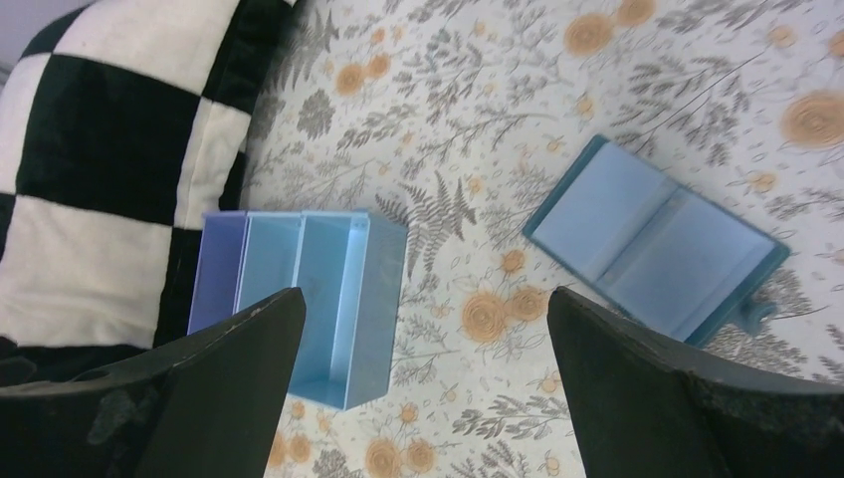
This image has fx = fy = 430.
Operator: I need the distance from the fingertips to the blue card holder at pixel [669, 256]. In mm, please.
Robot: 249 mm.
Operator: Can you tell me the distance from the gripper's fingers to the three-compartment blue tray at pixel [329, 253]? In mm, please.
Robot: 301 mm.
